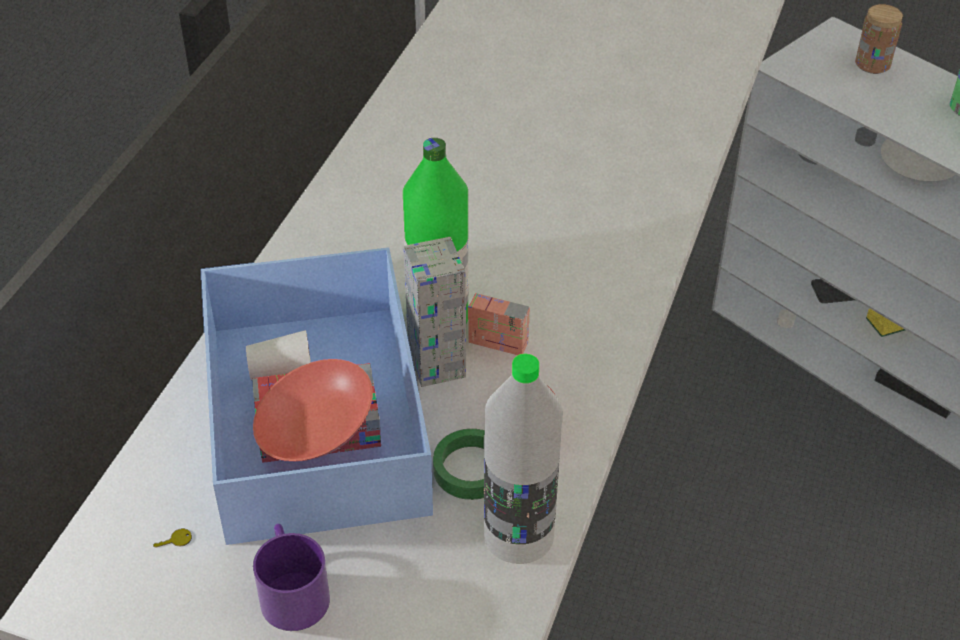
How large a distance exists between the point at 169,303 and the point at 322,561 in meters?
0.790

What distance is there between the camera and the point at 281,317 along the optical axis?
1954 millimetres

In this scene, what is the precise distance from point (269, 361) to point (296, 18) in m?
0.858

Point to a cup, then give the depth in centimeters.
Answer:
(278, 355), 181.0 centimeters

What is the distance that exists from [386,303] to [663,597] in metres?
1.035

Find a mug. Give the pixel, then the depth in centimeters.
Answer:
[291,572], 165.5 centimeters

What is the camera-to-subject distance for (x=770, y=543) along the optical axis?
277.3 cm

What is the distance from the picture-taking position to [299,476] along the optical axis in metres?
1.623

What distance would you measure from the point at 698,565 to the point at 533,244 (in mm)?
955

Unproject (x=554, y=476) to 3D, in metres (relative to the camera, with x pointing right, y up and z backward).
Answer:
(0.087, -0.182, -1.584)

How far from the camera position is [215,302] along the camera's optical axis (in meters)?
1.911

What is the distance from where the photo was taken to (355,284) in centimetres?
193.5

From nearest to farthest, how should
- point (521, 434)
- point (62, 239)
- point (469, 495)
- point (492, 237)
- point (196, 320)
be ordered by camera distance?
point (521, 434)
point (469, 495)
point (62, 239)
point (492, 237)
point (196, 320)

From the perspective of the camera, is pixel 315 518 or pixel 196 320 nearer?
pixel 315 518

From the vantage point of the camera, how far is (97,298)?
2.005m

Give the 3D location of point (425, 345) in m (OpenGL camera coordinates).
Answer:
(-0.073, -0.034, -1.822)

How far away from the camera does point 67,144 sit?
3.701 m

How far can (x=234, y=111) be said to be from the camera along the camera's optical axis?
2.284 meters

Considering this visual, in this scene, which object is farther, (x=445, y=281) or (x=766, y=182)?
(x=766, y=182)
